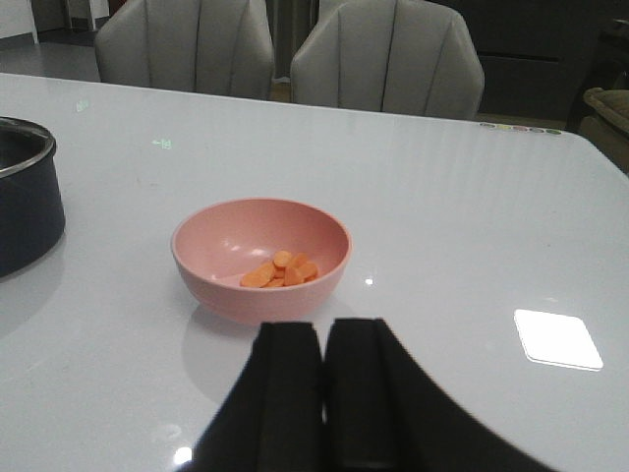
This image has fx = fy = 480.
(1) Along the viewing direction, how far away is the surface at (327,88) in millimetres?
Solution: 1229 mm.
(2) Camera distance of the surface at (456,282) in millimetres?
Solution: 430 mm.
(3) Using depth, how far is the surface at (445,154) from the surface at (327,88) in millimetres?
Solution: 596 mm.
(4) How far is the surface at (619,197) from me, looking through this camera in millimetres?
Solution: 616 mm.
